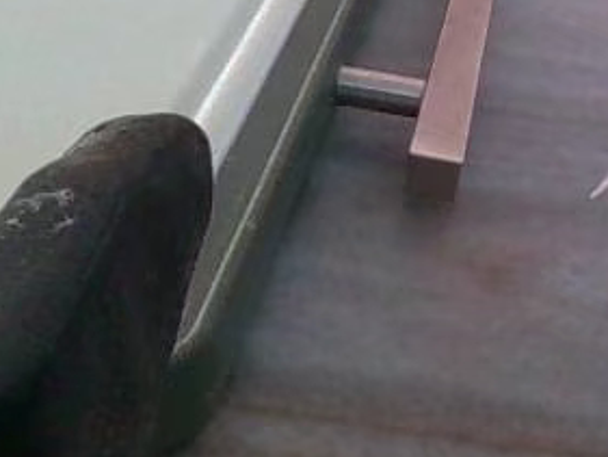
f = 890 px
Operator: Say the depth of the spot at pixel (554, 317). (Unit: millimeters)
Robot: That's 160 millimeters.
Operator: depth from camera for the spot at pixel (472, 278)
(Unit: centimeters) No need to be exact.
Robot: About 17 centimeters from the camera.
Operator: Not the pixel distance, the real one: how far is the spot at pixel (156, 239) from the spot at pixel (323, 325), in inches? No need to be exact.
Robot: approx 3 inches
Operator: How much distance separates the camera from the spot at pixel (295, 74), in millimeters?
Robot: Depth: 173 millimeters.
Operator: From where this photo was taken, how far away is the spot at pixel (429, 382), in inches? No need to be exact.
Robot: 6 inches or so.
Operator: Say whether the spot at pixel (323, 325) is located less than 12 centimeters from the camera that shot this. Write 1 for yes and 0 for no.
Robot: 0
